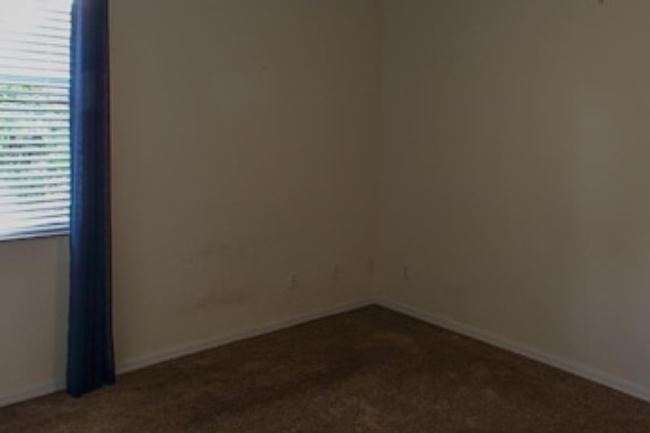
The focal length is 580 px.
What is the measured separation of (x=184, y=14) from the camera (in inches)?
133

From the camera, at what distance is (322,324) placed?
4.21 metres

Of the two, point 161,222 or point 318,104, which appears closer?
point 161,222

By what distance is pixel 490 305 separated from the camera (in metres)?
3.77

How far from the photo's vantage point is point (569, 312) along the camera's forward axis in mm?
3301

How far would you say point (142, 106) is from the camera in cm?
331

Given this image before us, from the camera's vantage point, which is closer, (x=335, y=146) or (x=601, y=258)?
(x=601, y=258)

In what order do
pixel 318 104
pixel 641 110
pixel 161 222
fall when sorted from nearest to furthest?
pixel 641 110 → pixel 161 222 → pixel 318 104

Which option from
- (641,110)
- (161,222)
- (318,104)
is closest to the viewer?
(641,110)

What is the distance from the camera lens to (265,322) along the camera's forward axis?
4066mm

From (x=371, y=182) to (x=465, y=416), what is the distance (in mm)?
2084

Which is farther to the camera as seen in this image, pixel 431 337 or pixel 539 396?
pixel 431 337

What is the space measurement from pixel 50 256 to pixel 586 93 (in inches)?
117

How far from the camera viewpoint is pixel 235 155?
3.74 meters

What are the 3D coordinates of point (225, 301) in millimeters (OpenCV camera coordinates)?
(-607, 525, 3846)

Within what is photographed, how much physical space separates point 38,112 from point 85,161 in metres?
0.32

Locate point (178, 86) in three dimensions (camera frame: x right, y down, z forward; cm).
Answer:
(-83, -76, 342)

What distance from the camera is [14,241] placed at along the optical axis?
118 inches

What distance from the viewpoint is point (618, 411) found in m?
2.87

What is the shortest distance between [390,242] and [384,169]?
1.87 feet

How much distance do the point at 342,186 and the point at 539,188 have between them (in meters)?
1.50

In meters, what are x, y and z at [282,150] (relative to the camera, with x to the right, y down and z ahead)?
(-0.27, -0.46, 3.97)

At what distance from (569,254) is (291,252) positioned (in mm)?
1855
